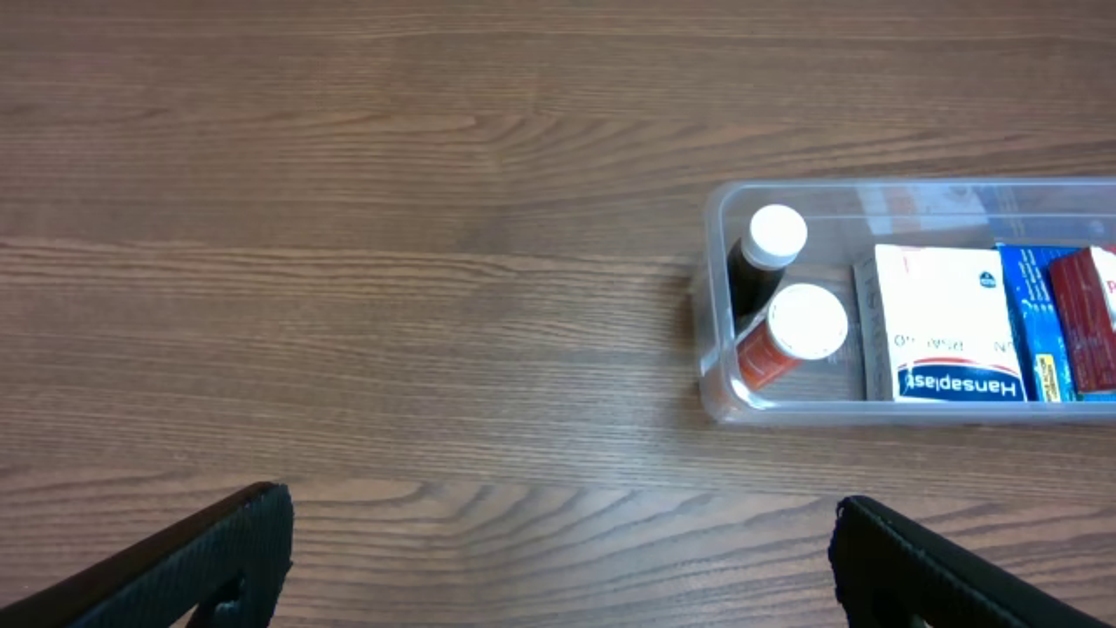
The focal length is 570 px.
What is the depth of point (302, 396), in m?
0.378
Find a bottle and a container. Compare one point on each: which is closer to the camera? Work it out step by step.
Bottle: at (799, 334), depth ~ 24.7 cm
Container: at (944, 211), depth ~ 34.3 cm
Comparison: 24.7 < 34.3
Closer: bottle
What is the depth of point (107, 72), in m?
0.471
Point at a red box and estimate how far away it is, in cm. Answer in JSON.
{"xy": [1083, 278], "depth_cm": 33.9}
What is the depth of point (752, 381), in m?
0.302
